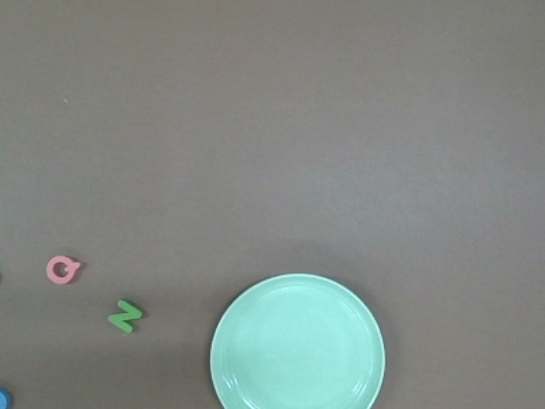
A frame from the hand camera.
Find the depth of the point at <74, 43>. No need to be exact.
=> ~25 inches
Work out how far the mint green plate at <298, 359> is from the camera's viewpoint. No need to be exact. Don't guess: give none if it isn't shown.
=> ~24 inches
